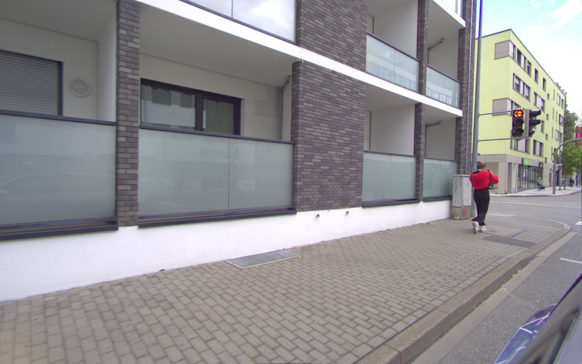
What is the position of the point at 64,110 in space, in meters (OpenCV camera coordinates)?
(-3.45, -1.02, 4.67)

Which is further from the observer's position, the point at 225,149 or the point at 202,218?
the point at 225,149

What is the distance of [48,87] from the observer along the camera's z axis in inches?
183

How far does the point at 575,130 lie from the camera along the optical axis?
63423 millimetres

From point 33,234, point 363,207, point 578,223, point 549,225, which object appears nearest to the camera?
point 33,234

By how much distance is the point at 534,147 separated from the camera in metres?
37.5

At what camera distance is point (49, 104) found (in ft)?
15.5

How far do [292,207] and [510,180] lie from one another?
117 ft

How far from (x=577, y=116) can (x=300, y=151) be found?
272 ft

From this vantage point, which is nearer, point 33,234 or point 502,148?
point 33,234

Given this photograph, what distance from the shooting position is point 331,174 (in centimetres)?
601

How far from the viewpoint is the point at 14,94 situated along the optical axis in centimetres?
443

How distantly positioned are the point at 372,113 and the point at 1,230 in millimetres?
9034

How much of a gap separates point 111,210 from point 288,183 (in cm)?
283

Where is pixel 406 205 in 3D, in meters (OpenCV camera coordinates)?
(3.14, 0.69, 7.94)

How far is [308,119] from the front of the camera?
557cm

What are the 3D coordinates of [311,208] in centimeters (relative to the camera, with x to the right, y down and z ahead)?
(46, 54, 570)

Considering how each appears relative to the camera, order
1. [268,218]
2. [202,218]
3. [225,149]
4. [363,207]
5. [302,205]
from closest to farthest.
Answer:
[202,218] → [225,149] → [268,218] → [302,205] → [363,207]

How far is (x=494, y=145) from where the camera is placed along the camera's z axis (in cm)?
3139

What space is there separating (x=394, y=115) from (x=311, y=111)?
14.7 feet

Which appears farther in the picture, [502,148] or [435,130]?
[502,148]

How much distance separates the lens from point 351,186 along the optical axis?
6461 mm

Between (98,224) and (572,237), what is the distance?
33.1ft
